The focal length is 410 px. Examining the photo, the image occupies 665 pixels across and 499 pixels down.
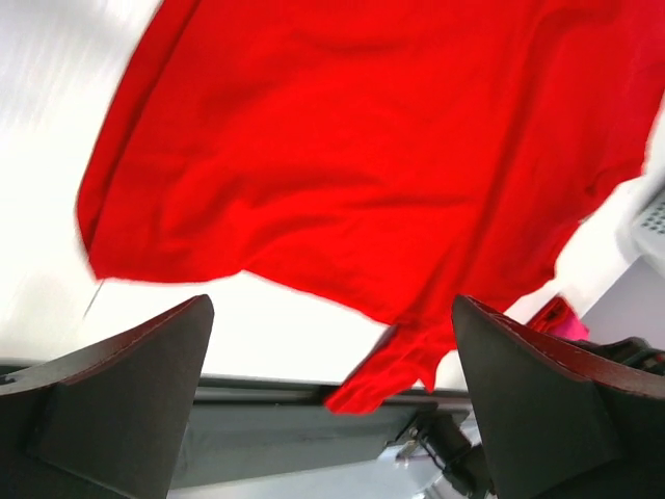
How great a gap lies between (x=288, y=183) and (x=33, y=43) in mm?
149

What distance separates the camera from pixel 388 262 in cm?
39.0

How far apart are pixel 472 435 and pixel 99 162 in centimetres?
92.8

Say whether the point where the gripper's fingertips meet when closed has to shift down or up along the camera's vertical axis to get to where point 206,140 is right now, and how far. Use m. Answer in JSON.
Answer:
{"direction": "up", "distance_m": 0.084}

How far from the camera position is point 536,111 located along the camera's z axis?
36.2 cm

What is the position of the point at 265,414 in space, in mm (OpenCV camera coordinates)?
(-76, 171, 441)

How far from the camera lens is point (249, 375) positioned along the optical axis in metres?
0.39

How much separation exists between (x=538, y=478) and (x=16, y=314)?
0.28 metres

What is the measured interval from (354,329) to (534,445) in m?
0.35

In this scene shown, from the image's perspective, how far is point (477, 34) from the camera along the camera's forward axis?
0.29 meters

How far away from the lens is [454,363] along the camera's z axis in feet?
2.09

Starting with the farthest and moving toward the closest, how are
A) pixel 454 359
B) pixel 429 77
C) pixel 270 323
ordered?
1. pixel 454 359
2. pixel 270 323
3. pixel 429 77

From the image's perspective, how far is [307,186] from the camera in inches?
11.30

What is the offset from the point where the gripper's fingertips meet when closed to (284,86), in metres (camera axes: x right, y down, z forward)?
(-0.028, -0.116, 0.088)

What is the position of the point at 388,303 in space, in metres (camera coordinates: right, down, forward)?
(0.055, 0.049, 0.430)

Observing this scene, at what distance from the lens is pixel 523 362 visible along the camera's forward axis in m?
0.09

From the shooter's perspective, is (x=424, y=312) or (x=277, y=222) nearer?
(x=277, y=222)

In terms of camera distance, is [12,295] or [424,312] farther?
[424,312]

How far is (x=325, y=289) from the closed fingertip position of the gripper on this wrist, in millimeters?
218

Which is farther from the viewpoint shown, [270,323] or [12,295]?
[270,323]

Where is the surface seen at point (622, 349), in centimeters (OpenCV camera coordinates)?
(28.8, 9.4, 40.3)

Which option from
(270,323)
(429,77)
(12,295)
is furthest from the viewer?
(270,323)

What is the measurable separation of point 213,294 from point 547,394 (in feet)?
0.87

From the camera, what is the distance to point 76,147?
0.21m

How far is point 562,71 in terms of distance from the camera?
1.143 feet

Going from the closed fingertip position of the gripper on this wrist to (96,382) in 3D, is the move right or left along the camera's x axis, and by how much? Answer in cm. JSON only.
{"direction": "left", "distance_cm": 4.5}

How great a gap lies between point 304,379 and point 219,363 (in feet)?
0.38
